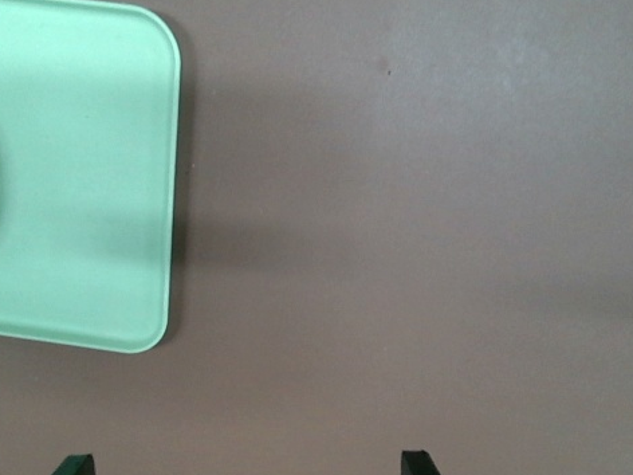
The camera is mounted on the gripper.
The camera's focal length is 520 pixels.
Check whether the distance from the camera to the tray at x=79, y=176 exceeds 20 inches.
No.

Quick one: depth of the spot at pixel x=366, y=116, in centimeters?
I'd say 38.0 centimeters.

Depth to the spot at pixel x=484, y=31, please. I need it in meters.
About 0.365 meters from the camera.

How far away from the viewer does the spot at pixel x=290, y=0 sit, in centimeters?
That's 35.9 centimeters.

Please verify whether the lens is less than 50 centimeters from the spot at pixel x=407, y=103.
Yes.

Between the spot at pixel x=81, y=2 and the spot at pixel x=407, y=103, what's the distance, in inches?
~9.2 inches

